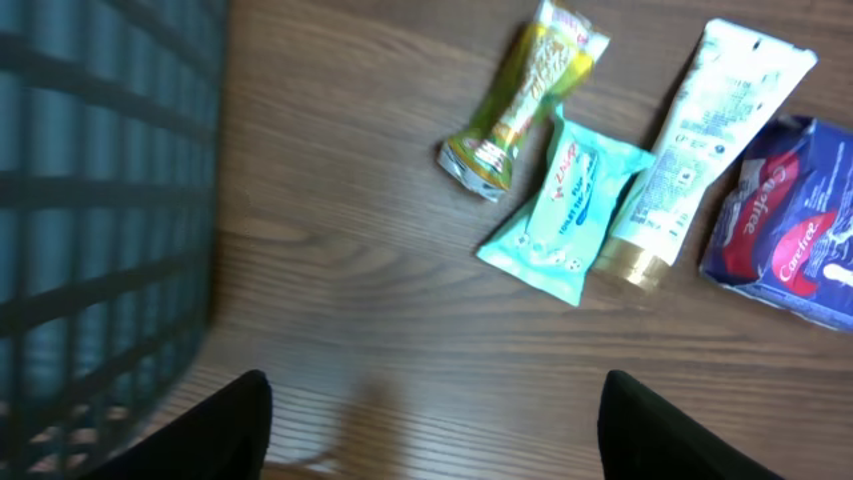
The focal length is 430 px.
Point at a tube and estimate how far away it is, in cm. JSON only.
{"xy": [751, 67], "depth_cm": 31.4}
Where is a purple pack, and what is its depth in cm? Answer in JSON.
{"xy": [780, 248], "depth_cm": 28.5}
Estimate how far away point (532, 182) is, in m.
0.330
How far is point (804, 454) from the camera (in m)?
0.366
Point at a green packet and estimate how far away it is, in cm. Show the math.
Pixel: (543, 247)
Opposite edges: (526, 282), (602, 136)
Size in the image = √((602 − 526)² + (282 − 136)²) = 165 px
Actual size ≈ 11.9 cm
Depth = focal length × actual size ÷ size in the image = 430 × 11.9 ÷ 165 = 31.0 cm
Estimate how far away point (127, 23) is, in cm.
16.7
